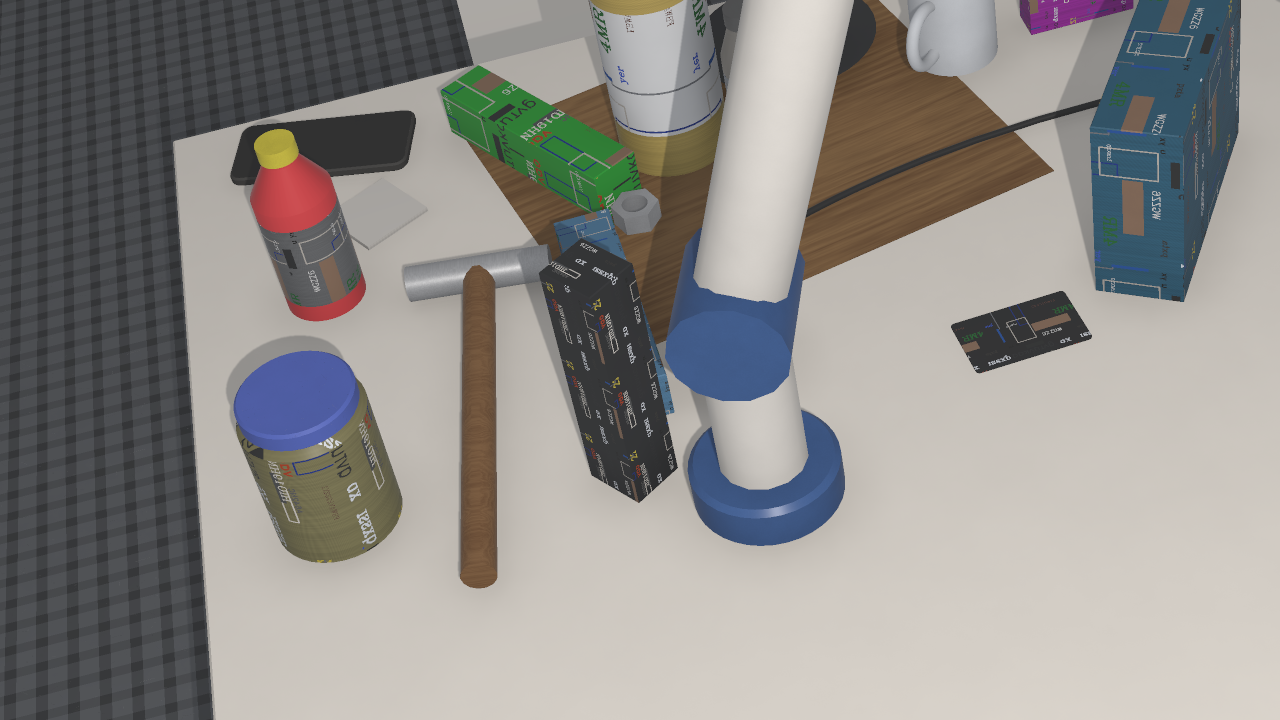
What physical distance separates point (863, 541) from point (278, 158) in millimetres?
512

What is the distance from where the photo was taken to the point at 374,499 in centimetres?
153.3

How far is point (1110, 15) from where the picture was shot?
1854 millimetres

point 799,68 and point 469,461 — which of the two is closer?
point 799,68

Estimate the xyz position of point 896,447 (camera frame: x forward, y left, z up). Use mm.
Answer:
(1548, -174, -59)

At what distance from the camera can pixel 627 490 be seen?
155.0cm

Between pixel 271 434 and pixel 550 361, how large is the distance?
263 mm

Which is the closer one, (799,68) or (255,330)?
(799,68)

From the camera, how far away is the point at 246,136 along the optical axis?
1916 millimetres

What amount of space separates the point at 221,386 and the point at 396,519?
0.729ft

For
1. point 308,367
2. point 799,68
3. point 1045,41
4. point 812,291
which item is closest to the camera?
point 799,68

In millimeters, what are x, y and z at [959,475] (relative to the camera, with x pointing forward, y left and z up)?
(1520, -213, -77)

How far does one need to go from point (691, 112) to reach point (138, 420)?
131.7 cm

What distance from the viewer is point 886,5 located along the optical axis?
1914mm

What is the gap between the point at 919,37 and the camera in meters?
1.779

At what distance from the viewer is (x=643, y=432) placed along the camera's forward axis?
1520mm

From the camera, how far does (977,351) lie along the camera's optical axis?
63.01 inches
